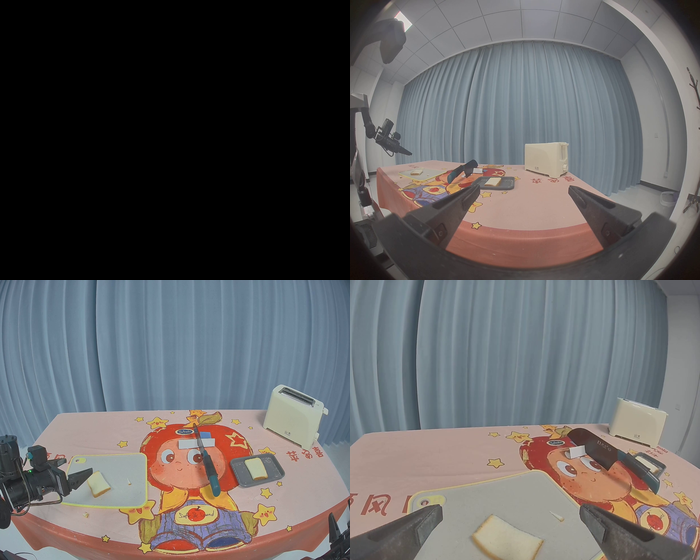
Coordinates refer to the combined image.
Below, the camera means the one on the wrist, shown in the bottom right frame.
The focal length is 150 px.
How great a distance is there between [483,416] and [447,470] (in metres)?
0.748

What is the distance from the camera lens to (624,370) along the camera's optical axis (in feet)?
4.679

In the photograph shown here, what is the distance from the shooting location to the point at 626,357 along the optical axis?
1388 millimetres

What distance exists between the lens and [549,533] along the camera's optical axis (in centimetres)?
16.1

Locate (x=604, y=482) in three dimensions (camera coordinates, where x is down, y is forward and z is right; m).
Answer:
(0.131, 0.285, 0.176)

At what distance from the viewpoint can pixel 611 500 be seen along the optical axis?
23.4 centimetres

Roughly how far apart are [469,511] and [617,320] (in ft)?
6.015

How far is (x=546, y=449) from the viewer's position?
406 millimetres

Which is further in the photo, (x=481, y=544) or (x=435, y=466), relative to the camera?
(x=435, y=466)

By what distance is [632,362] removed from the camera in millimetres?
1448

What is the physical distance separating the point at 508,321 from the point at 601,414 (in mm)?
1205

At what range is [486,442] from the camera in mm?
399

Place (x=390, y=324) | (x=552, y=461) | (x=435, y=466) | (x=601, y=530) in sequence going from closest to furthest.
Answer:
(x=601, y=530) < (x=435, y=466) < (x=552, y=461) < (x=390, y=324)

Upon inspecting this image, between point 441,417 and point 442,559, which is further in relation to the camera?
point 441,417

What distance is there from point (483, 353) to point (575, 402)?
851 mm

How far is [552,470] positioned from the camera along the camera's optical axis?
0.311 metres

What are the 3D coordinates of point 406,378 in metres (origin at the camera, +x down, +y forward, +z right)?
(-0.270, 0.702, -0.691)
